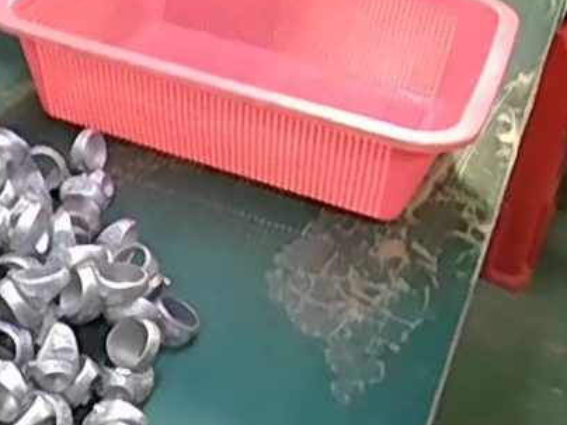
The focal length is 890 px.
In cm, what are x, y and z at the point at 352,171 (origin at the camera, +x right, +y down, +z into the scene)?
(3.8, -2.3, 49.8)

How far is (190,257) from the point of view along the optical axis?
485mm

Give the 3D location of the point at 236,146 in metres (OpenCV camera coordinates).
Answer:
(-0.027, -0.039, 0.516)

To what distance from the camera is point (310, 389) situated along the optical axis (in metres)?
0.432

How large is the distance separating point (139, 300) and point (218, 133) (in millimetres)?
135

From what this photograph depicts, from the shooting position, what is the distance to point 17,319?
384mm

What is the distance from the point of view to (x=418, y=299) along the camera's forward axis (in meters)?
0.489

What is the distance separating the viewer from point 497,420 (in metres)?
1.355

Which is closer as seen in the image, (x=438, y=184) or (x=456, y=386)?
(x=438, y=184)

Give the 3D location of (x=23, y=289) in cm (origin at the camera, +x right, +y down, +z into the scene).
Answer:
(-11.3, 3.4, 38.0)

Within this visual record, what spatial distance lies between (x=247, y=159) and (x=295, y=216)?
0.044 meters

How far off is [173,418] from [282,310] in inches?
3.40

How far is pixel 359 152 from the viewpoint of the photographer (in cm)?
48.0

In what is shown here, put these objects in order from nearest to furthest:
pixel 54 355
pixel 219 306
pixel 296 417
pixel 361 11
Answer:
pixel 54 355 < pixel 296 417 < pixel 219 306 < pixel 361 11

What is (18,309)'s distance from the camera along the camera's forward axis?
0.381m

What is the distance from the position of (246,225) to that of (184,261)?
0.052m

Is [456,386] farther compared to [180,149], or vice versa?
[456,386]

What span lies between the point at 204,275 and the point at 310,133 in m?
0.096

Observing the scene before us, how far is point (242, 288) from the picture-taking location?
0.477 metres

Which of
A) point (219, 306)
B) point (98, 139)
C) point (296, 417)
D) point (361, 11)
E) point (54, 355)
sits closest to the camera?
point (54, 355)

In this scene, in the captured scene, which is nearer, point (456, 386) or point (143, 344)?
point (143, 344)

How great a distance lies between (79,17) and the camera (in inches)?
24.52

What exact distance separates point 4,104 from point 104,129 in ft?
0.255
